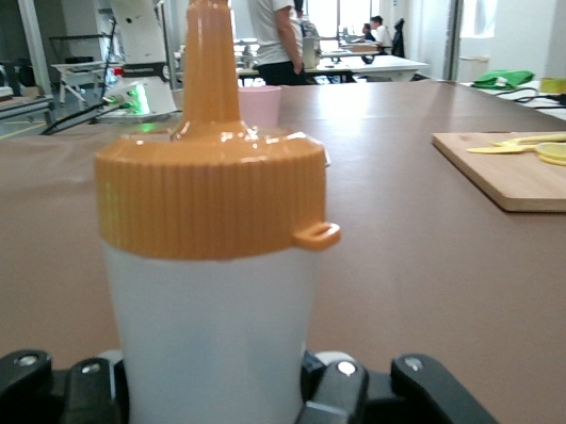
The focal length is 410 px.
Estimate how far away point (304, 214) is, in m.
0.080
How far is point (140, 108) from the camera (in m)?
1.125
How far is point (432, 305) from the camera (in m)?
0.301
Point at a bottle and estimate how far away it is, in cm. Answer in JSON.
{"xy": [211, 275], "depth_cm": 7.6}
